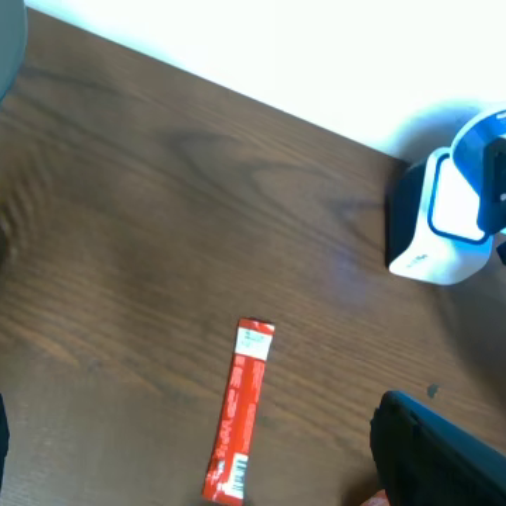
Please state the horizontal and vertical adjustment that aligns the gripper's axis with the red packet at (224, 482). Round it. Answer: You'd move 3 cm to the right and 27 cm down.
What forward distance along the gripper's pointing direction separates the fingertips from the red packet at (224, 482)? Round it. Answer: Estimated 18 cm.
